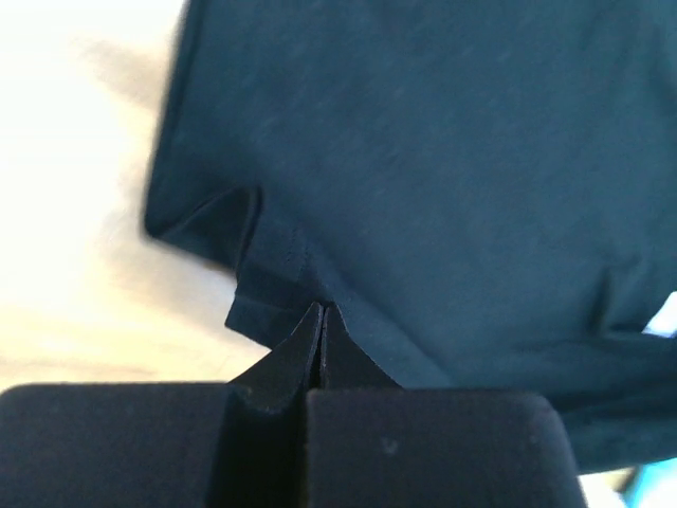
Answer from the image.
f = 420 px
The z-distance from the camera to the surface at <257, 252> is 0.185 meters.
The z-distance from the camera to the surface at <638, 73> is 0.229 meters.
The z-distance from the camera to the surface at <655, 283> is 0.313 meters.
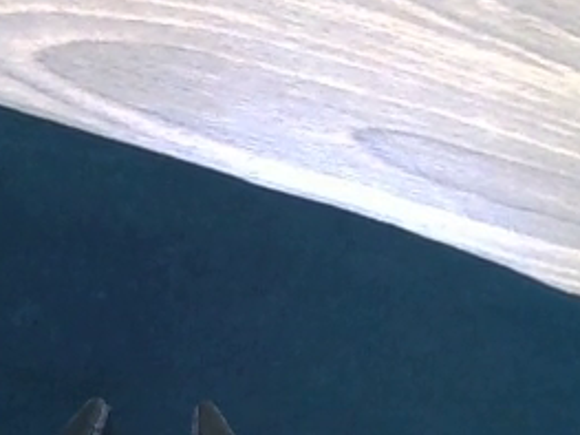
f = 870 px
The z-distance from the camera to the surface at <122, 199> is 0.230 meters.
The z-distance from the camera to the surface at <142, 215> is 0.232 meters.
The z-distance from the camera to the surface at <450, 290> is 0.277 meters.
